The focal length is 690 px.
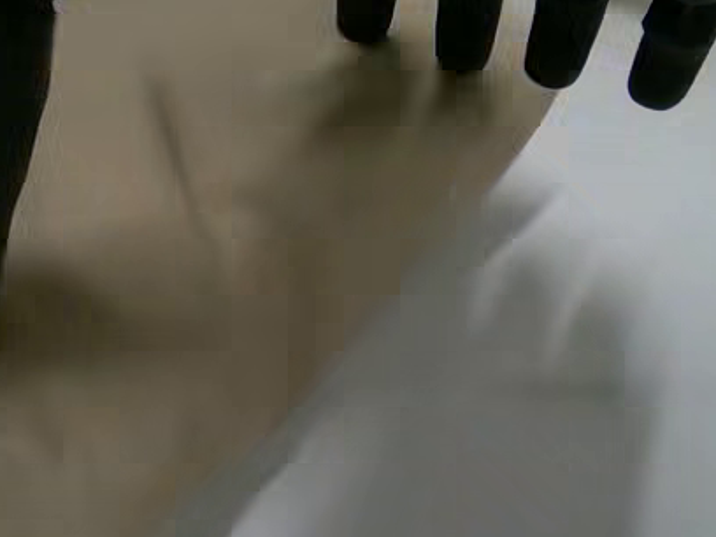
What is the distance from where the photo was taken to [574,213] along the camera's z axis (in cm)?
26.5

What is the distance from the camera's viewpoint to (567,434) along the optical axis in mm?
167

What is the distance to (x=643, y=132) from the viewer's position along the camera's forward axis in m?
0.35

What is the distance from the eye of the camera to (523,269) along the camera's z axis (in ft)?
0.75

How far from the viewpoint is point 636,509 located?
15.0 centimetres

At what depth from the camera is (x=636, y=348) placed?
0.653 ft

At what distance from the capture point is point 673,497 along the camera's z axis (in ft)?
0.51

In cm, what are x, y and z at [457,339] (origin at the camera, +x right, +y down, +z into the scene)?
(2.8, 2.0, 19.4)

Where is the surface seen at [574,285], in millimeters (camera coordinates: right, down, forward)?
(69, 6, 223)

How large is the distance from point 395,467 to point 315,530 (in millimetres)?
25

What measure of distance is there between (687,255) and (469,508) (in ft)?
0.49

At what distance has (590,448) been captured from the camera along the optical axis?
164 mm

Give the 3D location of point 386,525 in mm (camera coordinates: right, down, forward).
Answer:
(6, 53, 140)

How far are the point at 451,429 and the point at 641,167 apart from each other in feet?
0.64

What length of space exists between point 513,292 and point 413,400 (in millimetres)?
62

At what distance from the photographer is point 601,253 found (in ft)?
0.80
